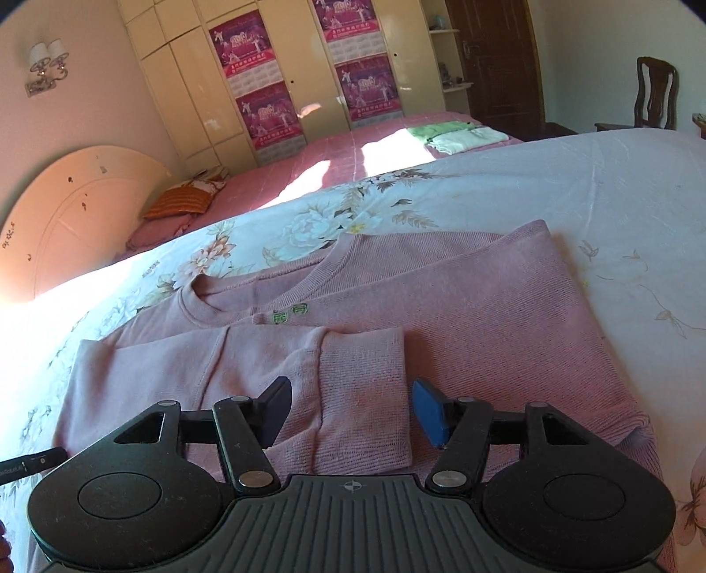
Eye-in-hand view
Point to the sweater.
(463, 300)

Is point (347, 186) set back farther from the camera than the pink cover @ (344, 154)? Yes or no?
No.

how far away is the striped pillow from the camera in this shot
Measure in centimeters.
~153.1 cm.

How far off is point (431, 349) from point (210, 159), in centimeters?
~258.6 cm.

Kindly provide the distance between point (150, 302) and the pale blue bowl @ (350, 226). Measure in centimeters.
Pale blue bowl not visible.

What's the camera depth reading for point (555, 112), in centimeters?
~238.7 cm.

